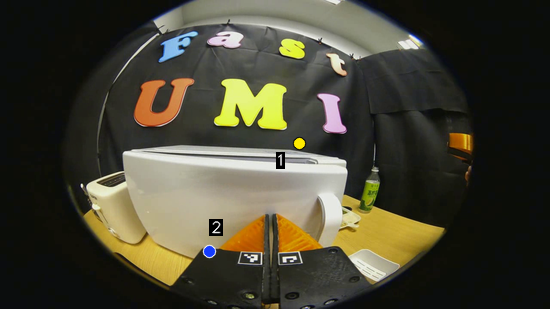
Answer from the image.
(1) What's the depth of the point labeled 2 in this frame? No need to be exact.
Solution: ~0.06 m
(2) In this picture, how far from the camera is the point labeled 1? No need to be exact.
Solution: ~0.67 m
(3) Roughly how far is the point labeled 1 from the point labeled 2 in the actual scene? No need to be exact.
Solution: ~0.64 m
